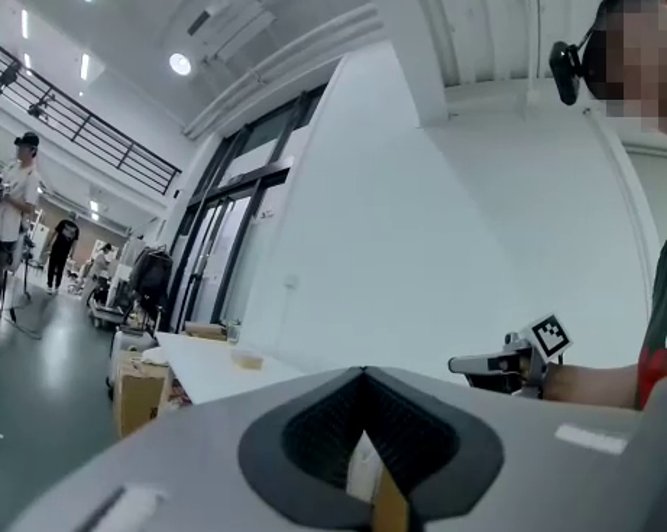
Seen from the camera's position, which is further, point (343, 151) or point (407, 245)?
point (343, 151)

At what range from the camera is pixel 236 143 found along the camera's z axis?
4.116 meters

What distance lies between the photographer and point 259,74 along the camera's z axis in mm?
3187

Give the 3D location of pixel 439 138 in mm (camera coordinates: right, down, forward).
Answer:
(646, -819, 1155)

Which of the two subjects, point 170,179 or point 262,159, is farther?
point 170,179

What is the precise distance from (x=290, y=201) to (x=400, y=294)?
1197mm

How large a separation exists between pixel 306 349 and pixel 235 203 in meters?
2.672

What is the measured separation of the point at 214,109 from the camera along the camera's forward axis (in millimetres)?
4091

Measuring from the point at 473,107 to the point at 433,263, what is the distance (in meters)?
1.092

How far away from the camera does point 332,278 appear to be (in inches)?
50.25

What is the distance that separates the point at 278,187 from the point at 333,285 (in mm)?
1848

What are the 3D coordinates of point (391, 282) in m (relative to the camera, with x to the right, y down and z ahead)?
(0.289, 0.085, 1.066)

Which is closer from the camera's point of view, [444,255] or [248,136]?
[444,255]

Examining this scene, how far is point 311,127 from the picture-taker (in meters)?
1.982

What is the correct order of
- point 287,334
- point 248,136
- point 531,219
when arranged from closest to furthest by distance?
point 531,219, point 287,334, point 248,136

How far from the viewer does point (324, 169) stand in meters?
1.645

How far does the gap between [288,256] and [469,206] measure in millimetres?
1183

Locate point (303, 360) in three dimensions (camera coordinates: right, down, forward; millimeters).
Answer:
(-183, 544, 1212)

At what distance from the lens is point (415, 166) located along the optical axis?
1185 mm

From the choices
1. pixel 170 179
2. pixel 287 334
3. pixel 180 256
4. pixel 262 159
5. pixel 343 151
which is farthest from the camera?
pixel 170 179

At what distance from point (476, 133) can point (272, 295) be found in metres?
1.693

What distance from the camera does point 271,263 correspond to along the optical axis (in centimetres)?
161.9

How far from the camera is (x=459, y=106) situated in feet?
3.485
